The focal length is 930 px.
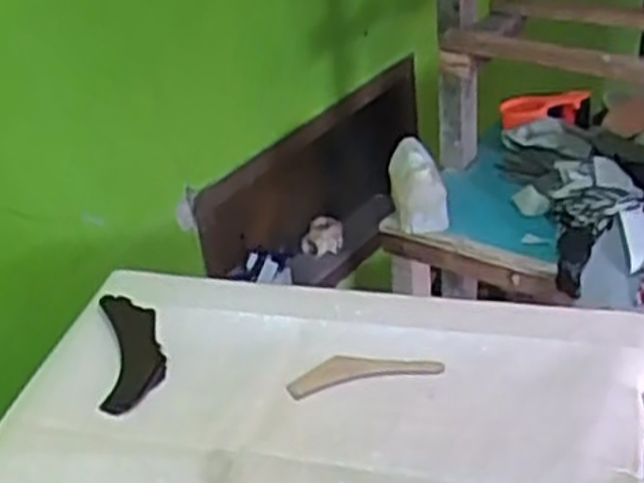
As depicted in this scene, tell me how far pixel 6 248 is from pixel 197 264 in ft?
1.502

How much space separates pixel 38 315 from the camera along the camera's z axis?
1345mm

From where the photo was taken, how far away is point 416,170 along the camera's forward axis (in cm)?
134.7

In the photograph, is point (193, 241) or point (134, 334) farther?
point (193, 241)

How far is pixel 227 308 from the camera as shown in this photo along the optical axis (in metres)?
1.045

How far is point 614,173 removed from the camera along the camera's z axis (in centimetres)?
131.1

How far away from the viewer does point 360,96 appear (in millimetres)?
1908

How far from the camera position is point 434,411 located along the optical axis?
2.884 ft

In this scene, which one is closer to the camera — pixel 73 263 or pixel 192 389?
pixel 192 389

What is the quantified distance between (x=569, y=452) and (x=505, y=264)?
48.6 centimetres

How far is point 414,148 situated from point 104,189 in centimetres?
57.3

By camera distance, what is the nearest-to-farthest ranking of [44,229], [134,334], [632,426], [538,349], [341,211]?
[632,426] < [538,349] < [134,334] < [44,229] < [341,211]

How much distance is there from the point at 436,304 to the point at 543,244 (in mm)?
358

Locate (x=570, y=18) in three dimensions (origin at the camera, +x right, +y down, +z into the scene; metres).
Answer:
(0.380, -0.341, 1.415)

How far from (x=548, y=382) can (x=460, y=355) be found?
0.096 m

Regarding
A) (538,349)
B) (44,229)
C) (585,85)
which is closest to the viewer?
(538,349)

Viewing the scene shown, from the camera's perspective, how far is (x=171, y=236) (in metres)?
1.652

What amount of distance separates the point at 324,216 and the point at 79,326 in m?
1.054

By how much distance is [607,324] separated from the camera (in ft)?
3.107

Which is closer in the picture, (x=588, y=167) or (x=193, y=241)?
(x=588, y=167)

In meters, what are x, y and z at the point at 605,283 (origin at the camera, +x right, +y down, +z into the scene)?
(0.366, 0.055, 1.199)

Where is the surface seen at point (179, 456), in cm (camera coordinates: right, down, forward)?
(-13.4, 20.3, 88.5)

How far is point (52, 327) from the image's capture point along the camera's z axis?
1.364 metres
